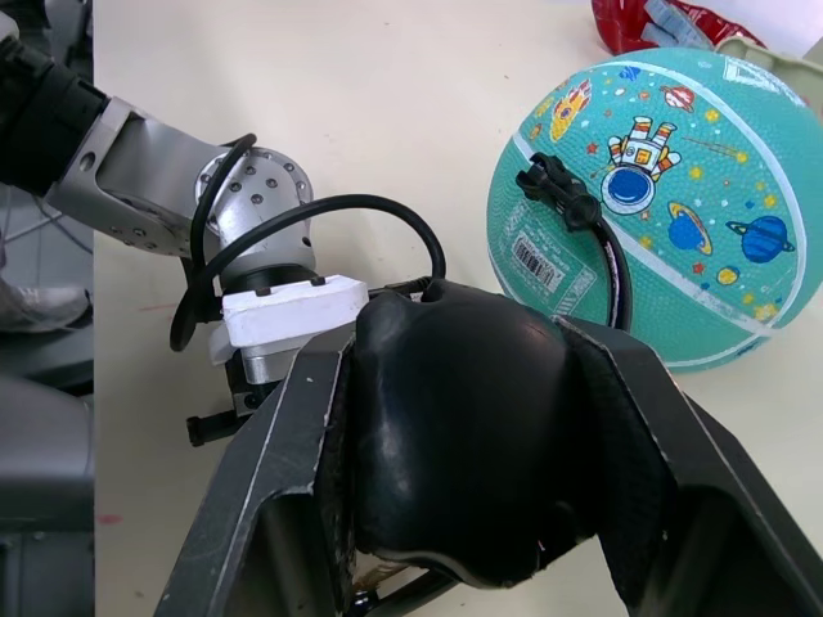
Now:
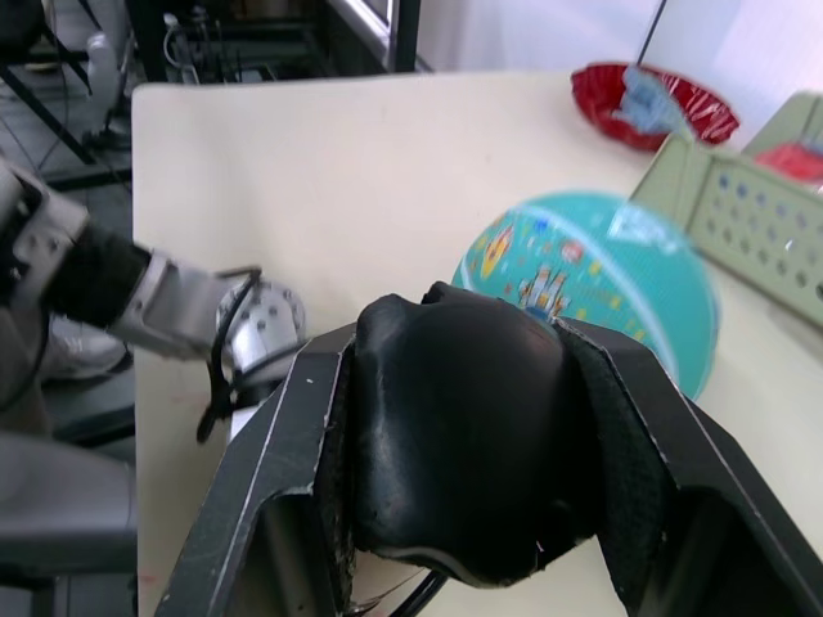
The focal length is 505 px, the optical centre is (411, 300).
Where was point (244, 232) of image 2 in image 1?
[232, 132]
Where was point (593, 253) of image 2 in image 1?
[707, 100]
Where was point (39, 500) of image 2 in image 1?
out of view
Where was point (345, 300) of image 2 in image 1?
hidden
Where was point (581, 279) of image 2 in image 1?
[696, 128]
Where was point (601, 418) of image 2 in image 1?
on the gripper
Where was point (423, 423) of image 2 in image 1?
on the gripper
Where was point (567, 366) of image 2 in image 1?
on the gripper
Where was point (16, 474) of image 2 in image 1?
out of view
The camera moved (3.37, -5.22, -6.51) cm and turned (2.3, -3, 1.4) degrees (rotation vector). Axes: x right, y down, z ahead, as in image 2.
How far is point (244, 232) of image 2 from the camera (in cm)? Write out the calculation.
Same point in image 1: (232, 132)
Lens distortion: small
Without the rotation = (232, 132) rotated by (-2.3, 3, -1.4) degrees = (260, 161)
Disparity in y = 161 - 232 = -71 px
Pixels from centre = 161 - 300 = -139 px
Depth = (focal length * move down - pixels from centre * move ahead) / disparity = (505 * (-5.22) - (-139) * (-6.51)) / (-71) = (-2636.1 - 904.89) / (-71) = -3540.99 / (-71) = 49.9 cm
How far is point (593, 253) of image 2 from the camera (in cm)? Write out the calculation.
Same point in image 1: (707, 100)
Lens distortion: small
Without the rotation = (707, 100) rotated by (-2.3, 3, -1.4) degrees = (734, 109)
Disparity in y = 109 - 253 = -144 px
Pixels from centre = 109 - 300 = -191 px
Depth = (focal length * move down - pixels from centre * move ahead) / disparity = (505 * (-5.22) - (-191) * (-6.51)) / (-144) = (-2636.1 - 1243.41) / (-144) = -3879.51 / (-144) = 26.9 cm
